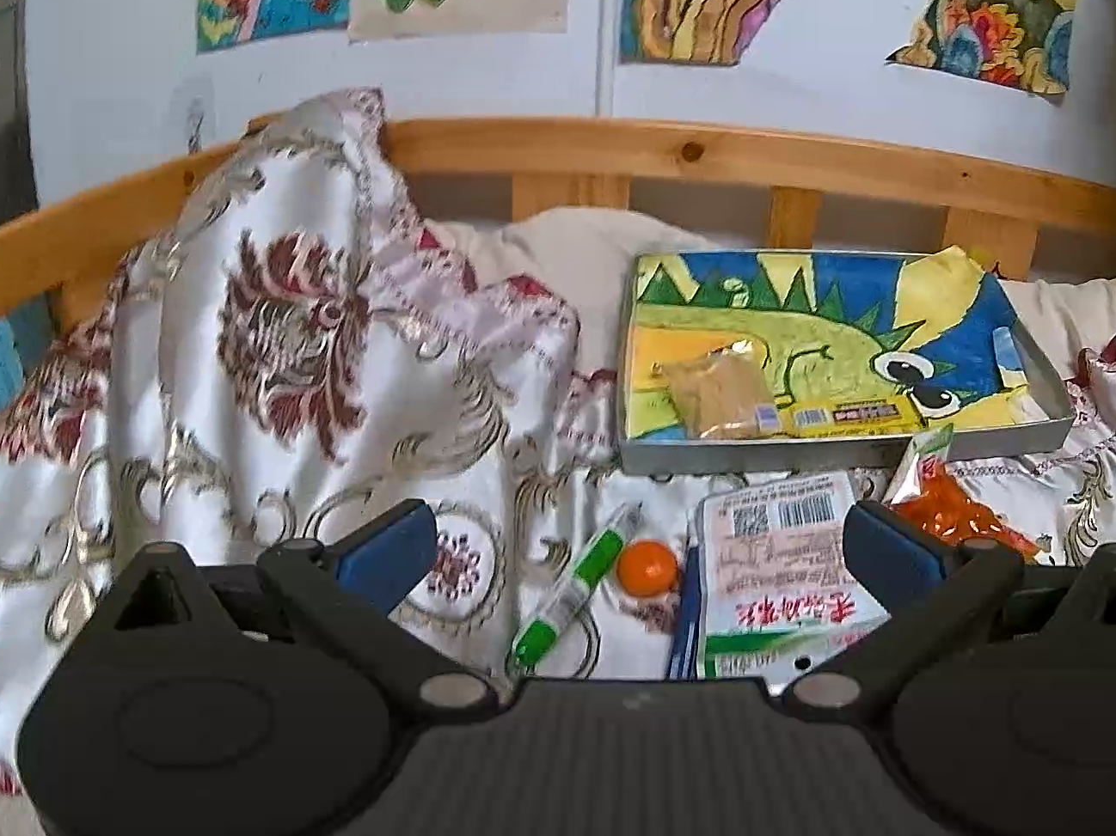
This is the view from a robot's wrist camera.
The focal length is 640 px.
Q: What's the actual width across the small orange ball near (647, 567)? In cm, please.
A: About 3.4 cm.
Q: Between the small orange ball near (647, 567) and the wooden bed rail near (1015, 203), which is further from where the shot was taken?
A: The wooden bed rail.
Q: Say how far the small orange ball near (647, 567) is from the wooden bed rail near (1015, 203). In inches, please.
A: About 21.5 in.
